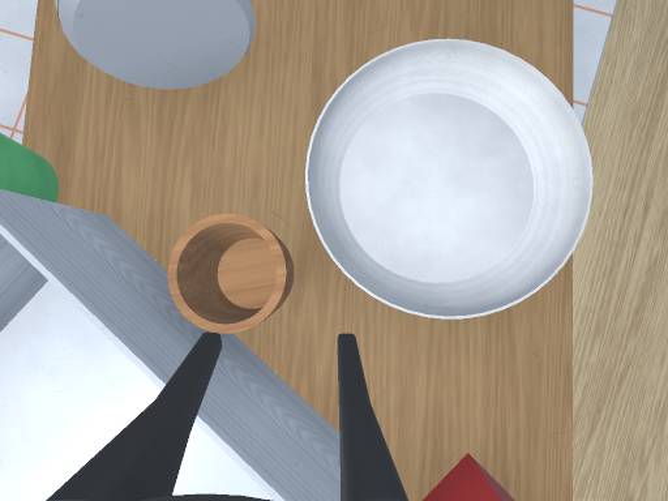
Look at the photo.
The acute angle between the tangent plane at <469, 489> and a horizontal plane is 90°.
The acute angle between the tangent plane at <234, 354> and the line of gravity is 0°.
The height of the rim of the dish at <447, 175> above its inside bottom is 22 mm.
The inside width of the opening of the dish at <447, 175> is 143 mm.
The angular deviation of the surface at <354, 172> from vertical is 90°.
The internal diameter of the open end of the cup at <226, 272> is 45 mm.
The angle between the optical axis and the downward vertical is 4°.
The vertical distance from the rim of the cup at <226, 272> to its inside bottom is 44 mm.
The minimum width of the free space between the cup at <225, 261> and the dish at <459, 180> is 18 mm.
